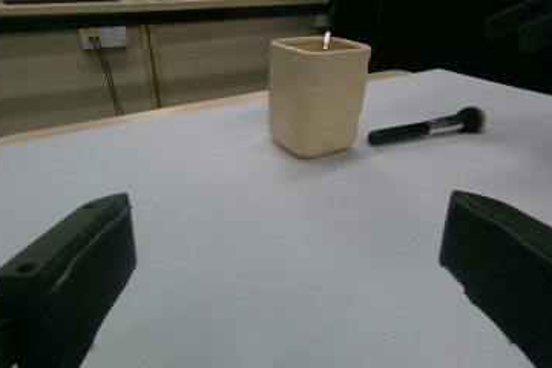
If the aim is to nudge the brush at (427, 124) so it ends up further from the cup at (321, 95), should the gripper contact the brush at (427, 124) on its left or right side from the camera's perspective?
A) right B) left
B
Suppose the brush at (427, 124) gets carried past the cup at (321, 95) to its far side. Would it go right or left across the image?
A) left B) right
A
